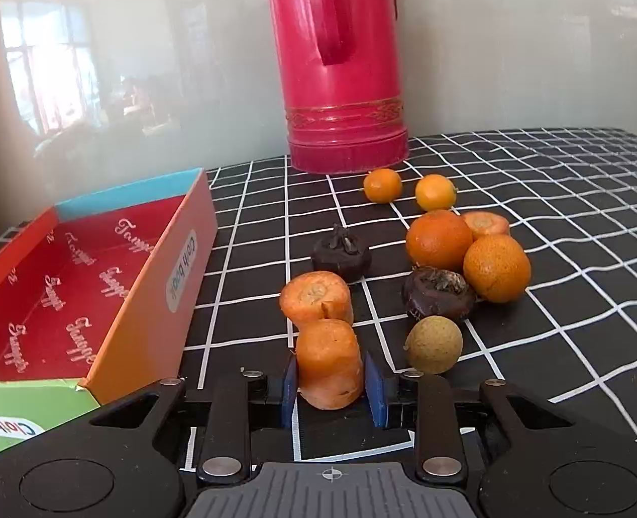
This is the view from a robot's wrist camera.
**Question:** camera to the point at (113, 225) distance pls
Give it in millimetres. Roughly is fine. Say it as you would aloud.
**Answer:** three hundred nine millimetres

**Question:** What's the distance to the point at (108, 216) from the camera position? Give it in millimetres. Roughly is fine. Say it as you would aloud.
**Answer:** three hundred five millimetres

**Question:** Depth reading at the point at (263, 222)? Give it in millimetres. Roughly is fine. Say it as you would aloud.
**Answer:** three hundred twenty-four millimetres

**Question:** Is distance camera to the point at (396, 264) smaller than 460 millimetres?
**Answer:** yes

**Question:** How far does the camera sit from the point at (138, 25)? Give it in millimetres. Roughly is fine. Say it as you would aloud.
**Answer:** four hundred sixteen millimetres

